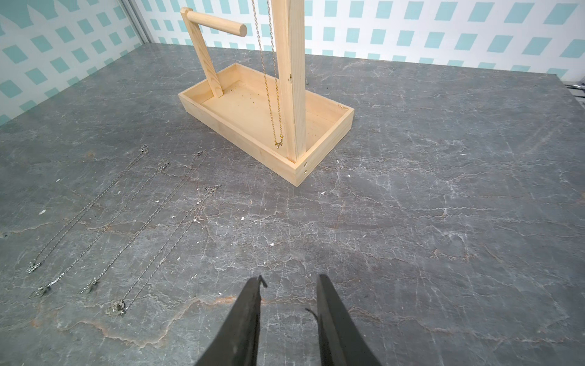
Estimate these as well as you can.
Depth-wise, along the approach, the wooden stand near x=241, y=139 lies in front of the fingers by 10.3 inches.
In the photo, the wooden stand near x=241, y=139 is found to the left of the gripper.
